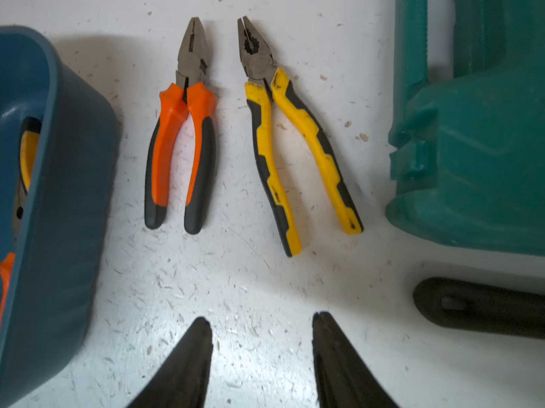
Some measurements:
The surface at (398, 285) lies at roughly 6.2 in from the camera.
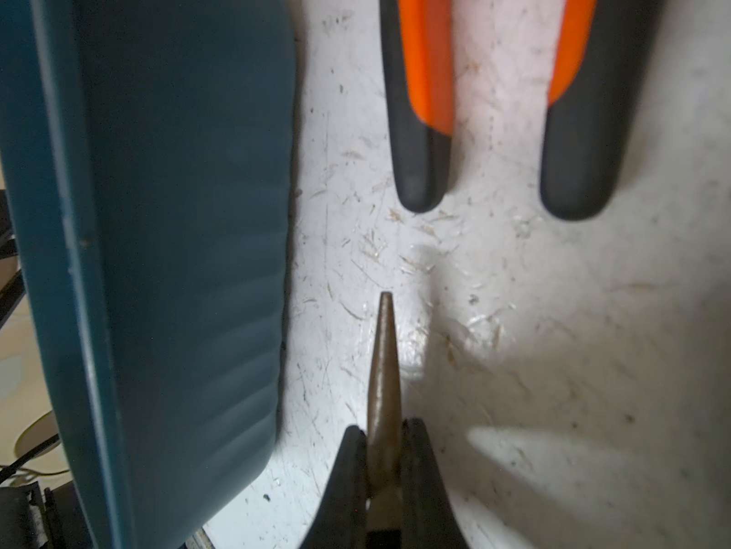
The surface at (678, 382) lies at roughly 2.3 in from the camera.
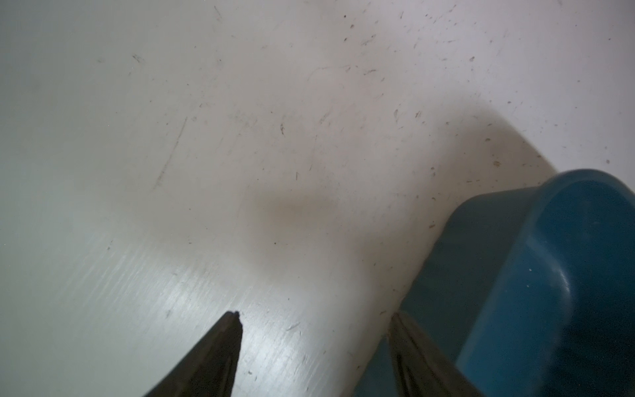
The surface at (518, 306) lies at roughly 7.0 in from the camera.
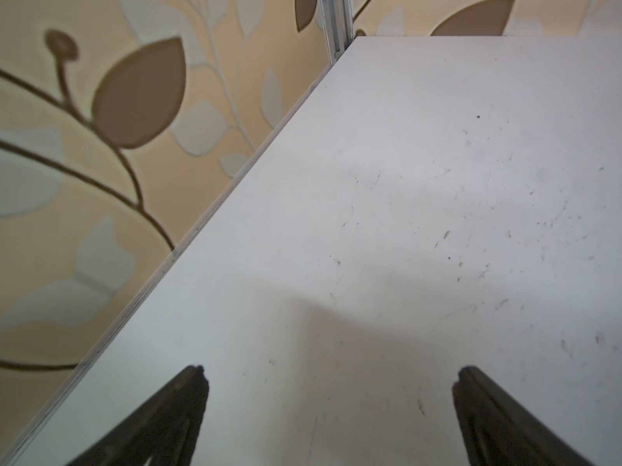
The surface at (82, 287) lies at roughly 9.3 in from the camera.
